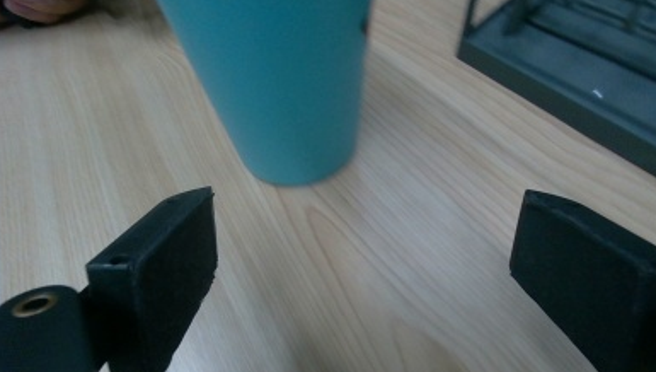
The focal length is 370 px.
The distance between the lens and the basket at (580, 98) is 176mm.
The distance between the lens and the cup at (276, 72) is 121mm.
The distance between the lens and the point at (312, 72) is 125mm.
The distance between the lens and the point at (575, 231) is 73mm.
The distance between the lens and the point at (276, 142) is 149mm.
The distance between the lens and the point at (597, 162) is 169mm.
